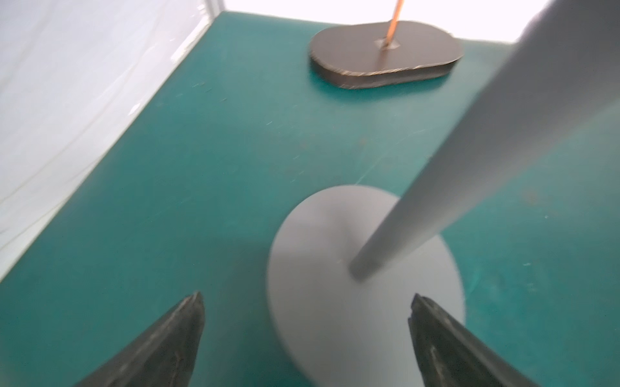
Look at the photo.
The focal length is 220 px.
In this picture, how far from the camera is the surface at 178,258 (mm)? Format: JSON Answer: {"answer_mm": 161}
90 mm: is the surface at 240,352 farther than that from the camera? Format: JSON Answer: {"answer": true}
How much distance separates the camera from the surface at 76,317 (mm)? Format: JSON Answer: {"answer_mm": 140}
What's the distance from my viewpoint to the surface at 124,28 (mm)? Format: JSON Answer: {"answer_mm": 273}
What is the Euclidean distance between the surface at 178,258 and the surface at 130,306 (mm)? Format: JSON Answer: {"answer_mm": 37}
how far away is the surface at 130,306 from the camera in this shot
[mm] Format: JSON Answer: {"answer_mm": 144}
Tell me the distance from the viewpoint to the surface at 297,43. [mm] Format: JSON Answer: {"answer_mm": 325}
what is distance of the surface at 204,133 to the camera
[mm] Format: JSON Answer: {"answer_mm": 225}
